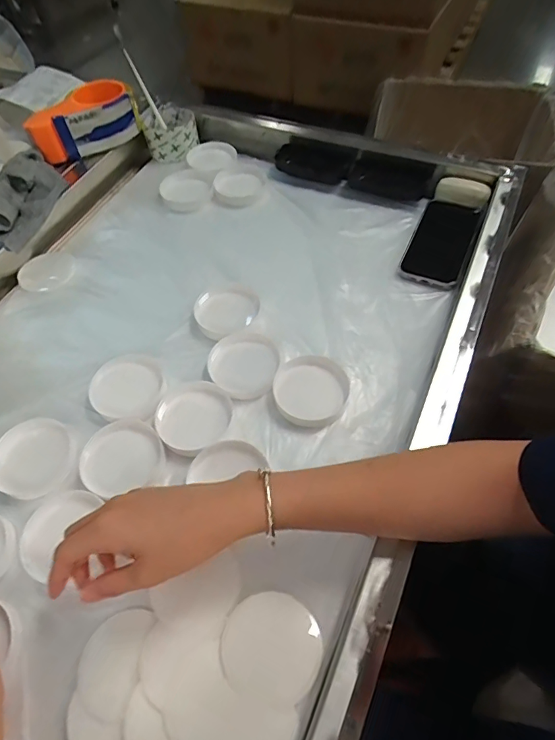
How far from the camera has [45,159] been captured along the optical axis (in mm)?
658

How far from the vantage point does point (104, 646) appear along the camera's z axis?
0.360 meters

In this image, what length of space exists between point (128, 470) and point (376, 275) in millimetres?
369

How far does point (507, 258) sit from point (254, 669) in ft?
2.291

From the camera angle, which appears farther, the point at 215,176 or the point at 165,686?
the point at 215,176

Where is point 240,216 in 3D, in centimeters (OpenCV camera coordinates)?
(-5.1, -21.2, 63.2)

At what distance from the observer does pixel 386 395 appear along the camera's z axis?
47.1 cm

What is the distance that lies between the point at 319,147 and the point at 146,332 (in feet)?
1.297

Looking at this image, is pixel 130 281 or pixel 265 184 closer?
pixel 130 281

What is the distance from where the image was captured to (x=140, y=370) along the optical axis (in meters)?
0.500

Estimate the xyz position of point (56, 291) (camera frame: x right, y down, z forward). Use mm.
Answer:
(-276, -98, 569)

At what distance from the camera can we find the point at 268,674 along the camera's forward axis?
0.342 metres

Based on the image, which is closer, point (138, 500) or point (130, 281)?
point (138, 500)

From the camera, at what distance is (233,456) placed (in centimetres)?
43.6

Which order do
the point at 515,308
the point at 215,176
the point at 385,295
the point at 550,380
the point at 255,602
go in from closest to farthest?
the point at 255,602, the point at 550,380, the point at 515,308, the point at 385,295, the point at 215,176

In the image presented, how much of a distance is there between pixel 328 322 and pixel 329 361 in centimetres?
5.8

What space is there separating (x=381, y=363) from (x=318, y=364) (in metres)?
0.070

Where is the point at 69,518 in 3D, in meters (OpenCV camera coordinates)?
(-0.188, 0.134, 0.412)

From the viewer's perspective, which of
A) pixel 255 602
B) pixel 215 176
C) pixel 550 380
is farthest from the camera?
pixel 215 176

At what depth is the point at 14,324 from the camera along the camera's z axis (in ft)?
1.777

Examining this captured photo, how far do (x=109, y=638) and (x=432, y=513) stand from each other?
0.892 ft

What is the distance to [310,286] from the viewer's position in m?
0.554

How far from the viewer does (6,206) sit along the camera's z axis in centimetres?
60.1
